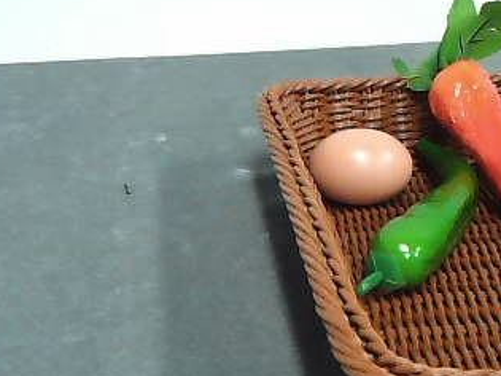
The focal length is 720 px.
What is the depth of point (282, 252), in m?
0.410
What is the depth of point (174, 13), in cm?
69.7
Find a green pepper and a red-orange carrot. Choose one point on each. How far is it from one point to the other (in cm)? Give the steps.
Green pepper: at (412, 246), depth ≈ 33.6 cm
Red-orange carrot: at (465, 102), depth ≈ 42.0 cm
Gap across the image ≈ 9.9 cm
Depth gap = 42.0 − 33.6 = 8.4 cm
Distance = √(gap across the image² + depth gap²) = √(9.9² + 8.4²) = 13.0 cm
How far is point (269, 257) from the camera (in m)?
0.405
